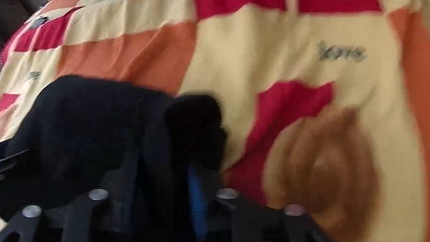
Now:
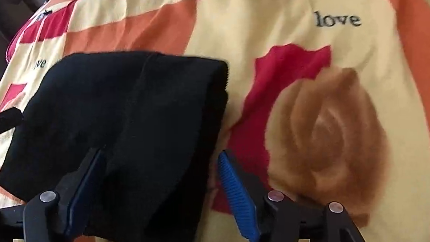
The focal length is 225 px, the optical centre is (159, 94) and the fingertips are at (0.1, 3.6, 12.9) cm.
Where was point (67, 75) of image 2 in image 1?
[60, 98]
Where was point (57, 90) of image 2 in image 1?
[51, 113]
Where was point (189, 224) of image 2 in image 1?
out of view
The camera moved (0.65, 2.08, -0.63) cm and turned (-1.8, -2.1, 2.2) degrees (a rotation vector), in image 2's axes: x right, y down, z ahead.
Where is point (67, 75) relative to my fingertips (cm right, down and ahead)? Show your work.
Match in image 1: (60, 98)
Lens distortion: too large to triangulate
Depth ≈ 18.8 cm
Right of the camera ≈ -8.2 cm
Down from the camera ≈ -1.6 cm
From the fingertips = (right, down, depth) − fingertips = (-8.2, -1.6, 18.8) − (0.1, 3.6, 12.9) = (-8.3, -5.2, 5.9) cm
Between the fingers? no
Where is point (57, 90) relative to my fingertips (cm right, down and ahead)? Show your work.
Match in image 1: (51, 113)
Lens distortion: too large to triangulate
Depth ≈ 18.7 cm
Right of the camera ≈ -9.1 cm
Down from the camera ≈ -0.4 cm
From the fingertips = (right, down, depth) − fingertips = (-9.1, -0.4, 18.7) − (0.1, 3.6, 12.9) = (-9.2, -4.0, 5.8) cm
Between the fingers? no
